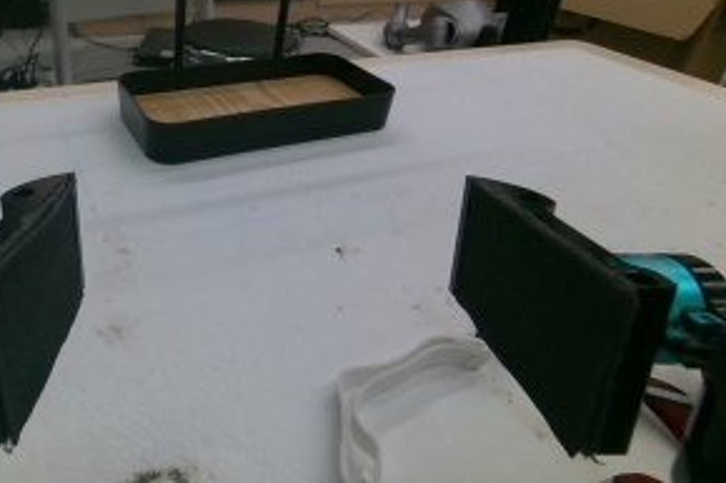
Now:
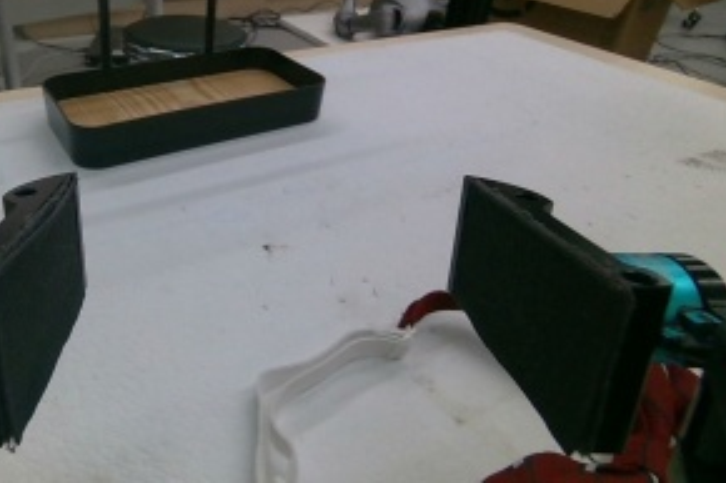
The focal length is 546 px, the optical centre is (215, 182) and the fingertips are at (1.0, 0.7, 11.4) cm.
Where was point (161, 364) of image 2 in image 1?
[241, 355]
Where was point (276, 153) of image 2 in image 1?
[344, 159]
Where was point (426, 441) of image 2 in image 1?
[508, 452]
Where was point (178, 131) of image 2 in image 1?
[248, 132]
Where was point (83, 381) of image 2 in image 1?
[166, 366]
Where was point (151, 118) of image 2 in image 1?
[222, 118]
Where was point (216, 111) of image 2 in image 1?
[284, 114]
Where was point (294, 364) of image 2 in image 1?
[373, 365]
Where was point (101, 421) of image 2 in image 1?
[185, 405]
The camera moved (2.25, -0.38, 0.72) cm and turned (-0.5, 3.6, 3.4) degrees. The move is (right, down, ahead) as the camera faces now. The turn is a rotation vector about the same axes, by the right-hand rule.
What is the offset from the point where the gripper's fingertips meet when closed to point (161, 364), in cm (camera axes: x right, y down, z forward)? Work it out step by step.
Same point in image 1: (241, 355)
Lens distortion: small
Without the rotation = (241, 355) rotated by (0.5, -3.6, -3.4) degrees = (217, 349)
Parallax in x = 217 - 161 = 56 px
Pixels from centre = 217 - 215 = 2 px
Depth = (focal length * move right - pixels from centre * move ahead) / parallax = (546 * 2.25 - 2 * 0.72) / 56 = (1228.5 - 1.44) / 56 = 1227.06 / 56 = 21.9 cm
Right of the camera = (x - centre x) * depth / focal length = (161 - 215) * 21.9 / 546 = -2.2 cm
Down from the camera = (y - centre y) * depth / focal length = (364 - 182) * 21.9 / 546 = 7.3 cm
From the fingertips = (right, down, depth) - fingertips = (-2.2, 7.3, 21.9) - (1.0, 0.7, 11.4) = (-3.2, 6.6, 10.5) cm
If I closed now, would that point be between the fingertips? no
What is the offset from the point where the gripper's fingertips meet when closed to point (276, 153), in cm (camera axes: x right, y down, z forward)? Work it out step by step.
Same point in image 1: (344, 159)
Lens distortion: small
Without the rotation = (344, 159) rotated by (0.5, -3.6, -3.4) degrees = (307, 148)
Parallax in x = 307 - 276 = 31 px
Pixels from centre = 307 - 215 = 92 px
Depth = (focal length * move right - pixels from centre * move ahead) / parallax = (546 * 2.25 - 92 * 0.72) / 31 = (1228.5 - 66.24) / 31 = 1162.26 / 31 = 37.5 cm
Right of the camera = (x - centre x) * depth / focal length = (276 - 215) * 37.5 / 546 = 4.2 cm
Down from the camera = (y - centre y) * depth / focal length = (153 - 182) * 37.5 / 546 = -2.0 cm
From the fingertips = (right, down, depth) - fingertips = (4.2, -2.0, 37.5) - (1.0, 0.7, 11.4) = (3.2, -2.7, 26.1) cm
If I closed now, would that point be between the fingertips? no
